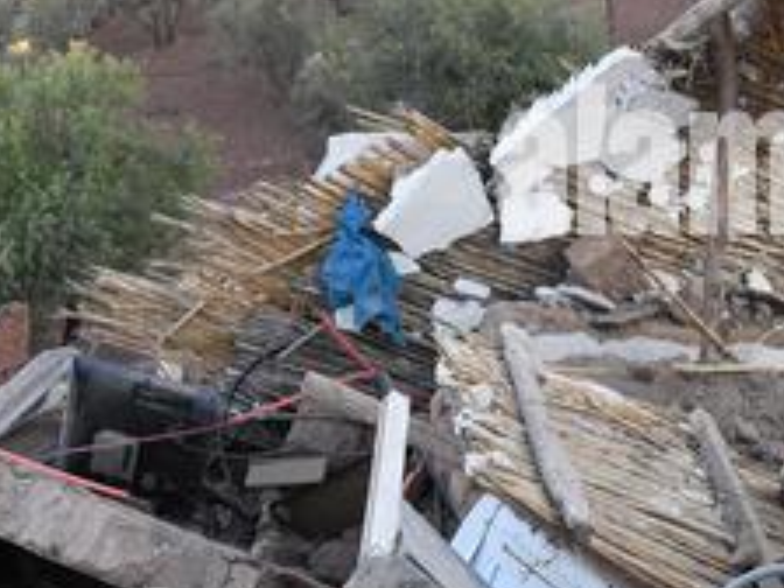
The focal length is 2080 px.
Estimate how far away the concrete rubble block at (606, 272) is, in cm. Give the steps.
Edges: (564, 250), (648, 287)
True size ≈ 37.9 cm
Apparent size = sqrt((648 - 564)^2 + (287 - 250)^2) = 92 px
Depth = focal length * true size / apparent size = 2080 * 37.9 / 92 = 856.9 cm
